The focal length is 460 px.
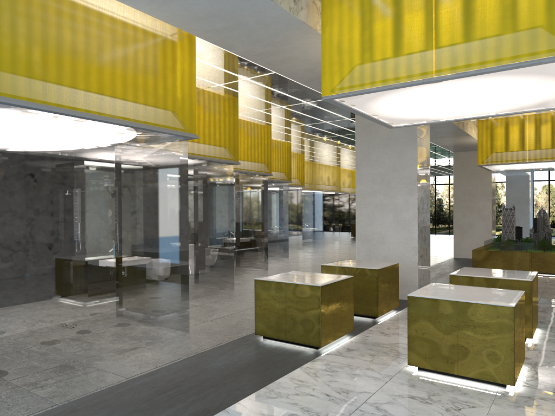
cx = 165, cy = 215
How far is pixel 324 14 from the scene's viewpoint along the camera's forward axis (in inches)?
279

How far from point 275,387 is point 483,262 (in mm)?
16161

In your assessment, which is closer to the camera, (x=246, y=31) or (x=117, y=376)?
(x=117, y=376)

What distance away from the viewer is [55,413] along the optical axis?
218 inches

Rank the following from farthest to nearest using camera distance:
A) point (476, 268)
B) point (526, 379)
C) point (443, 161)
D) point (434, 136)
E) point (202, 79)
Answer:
point (443, 161) → point (434, 136) → point (202, 79) → point (476, 268) → point (526, 379)

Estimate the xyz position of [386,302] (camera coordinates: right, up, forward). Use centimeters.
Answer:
(498, -197, 1043)

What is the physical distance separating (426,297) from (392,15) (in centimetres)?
404

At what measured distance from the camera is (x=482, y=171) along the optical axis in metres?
22.8

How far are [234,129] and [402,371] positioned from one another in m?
8.82

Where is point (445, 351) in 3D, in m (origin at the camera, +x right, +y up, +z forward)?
(3.98, -1.95, 6.58)

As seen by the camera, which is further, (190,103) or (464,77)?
(190,103)

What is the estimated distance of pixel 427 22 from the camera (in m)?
6.16

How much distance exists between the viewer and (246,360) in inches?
294

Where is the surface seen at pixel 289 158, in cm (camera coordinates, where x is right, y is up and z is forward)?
(633, 287, 2345)

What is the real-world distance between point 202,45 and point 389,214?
23.4 feet

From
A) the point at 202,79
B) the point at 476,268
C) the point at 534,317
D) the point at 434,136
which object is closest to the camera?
the point at 534,317

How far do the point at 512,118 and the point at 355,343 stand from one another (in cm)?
1425

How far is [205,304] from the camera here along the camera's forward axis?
12.0m

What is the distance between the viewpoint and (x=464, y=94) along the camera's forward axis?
6.94 m

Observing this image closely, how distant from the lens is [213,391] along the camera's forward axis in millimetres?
6197

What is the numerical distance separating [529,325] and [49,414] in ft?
27.6

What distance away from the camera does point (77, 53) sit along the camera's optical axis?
7006 mm

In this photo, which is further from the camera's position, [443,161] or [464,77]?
[443,161]
